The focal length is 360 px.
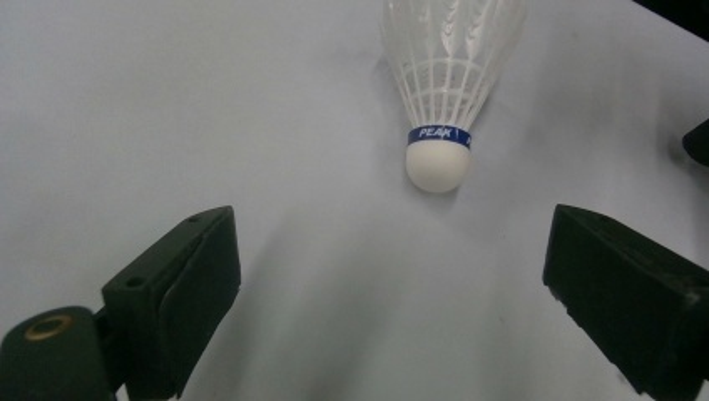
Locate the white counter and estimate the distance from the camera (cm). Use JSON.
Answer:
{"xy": [169, 109], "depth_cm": 14.8}

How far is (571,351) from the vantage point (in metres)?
0.140

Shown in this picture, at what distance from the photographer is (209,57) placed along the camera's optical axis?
16.5cm

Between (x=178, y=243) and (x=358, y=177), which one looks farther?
(x=358, y=177)

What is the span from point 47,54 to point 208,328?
0.145 meters

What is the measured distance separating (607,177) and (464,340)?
12.3cm

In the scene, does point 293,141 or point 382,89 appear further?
point 382,89

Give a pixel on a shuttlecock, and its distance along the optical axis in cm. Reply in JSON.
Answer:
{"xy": [447, 86], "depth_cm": 14.1}

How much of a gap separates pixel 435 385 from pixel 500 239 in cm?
6.6

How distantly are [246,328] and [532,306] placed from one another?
11.0 cm

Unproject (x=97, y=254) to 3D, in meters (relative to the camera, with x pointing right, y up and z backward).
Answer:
(-0.084, -0.018, -0.118)

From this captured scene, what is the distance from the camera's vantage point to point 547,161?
18.2cm

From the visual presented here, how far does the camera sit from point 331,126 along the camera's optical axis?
0.163 meters

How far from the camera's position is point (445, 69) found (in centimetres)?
14.0

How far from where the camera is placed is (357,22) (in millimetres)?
198

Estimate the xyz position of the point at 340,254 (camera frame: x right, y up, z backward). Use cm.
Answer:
(-0.6, -2.0, -13.7)

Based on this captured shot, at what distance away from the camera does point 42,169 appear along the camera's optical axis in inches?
4.95

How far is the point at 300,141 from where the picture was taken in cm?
15.5

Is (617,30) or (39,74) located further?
(617,30)
